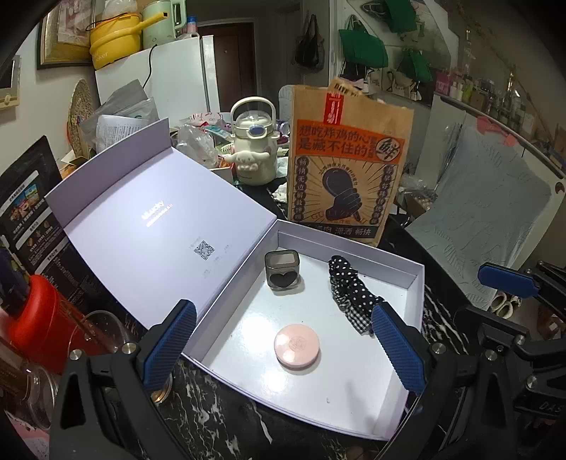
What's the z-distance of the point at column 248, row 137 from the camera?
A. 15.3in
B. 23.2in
A. 15.3in
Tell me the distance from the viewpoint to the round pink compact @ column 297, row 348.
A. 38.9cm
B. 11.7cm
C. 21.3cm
C. 21.3cm
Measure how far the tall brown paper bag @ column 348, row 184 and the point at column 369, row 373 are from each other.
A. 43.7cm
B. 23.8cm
B. 23.8cm
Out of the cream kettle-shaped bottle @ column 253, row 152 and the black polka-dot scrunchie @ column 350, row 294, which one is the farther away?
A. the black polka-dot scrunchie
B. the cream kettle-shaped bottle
B. the cream kettle-shaped bottle
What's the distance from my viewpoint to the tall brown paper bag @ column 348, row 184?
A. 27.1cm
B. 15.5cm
A. 27.1cm
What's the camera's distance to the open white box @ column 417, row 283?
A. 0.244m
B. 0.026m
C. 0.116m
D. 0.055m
A. 0.244m
